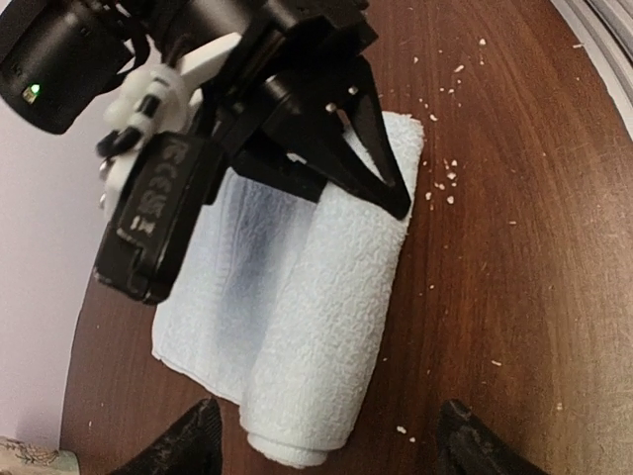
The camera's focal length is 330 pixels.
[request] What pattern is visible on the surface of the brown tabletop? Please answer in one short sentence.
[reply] The brown tabletop displays a streaked wood-grain pattern.
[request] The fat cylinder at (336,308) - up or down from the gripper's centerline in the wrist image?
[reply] up
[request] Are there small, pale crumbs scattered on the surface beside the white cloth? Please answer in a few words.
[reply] Yes, there are.
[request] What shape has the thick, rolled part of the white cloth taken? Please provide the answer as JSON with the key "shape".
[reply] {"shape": "cylindrical"}
